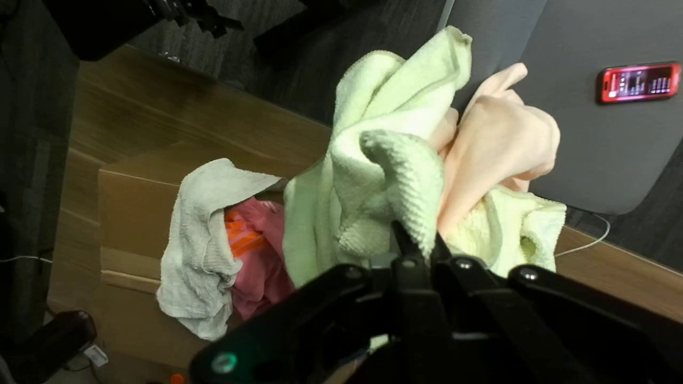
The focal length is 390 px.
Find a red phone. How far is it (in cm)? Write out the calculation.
Location: (637, 82)
Edges: (637, 66), (640, 101)
Apparent size = sqrt((640 - 637)^2 + (101 - 66)^2) = 35 px
Physical size ≈ 7.5 cm
Distance = focal length * physical size / apparent size = 390 * 7.5 / 35 = 83.6 cm
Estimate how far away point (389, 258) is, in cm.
14.1
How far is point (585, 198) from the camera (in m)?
0.934
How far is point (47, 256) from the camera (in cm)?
194.6
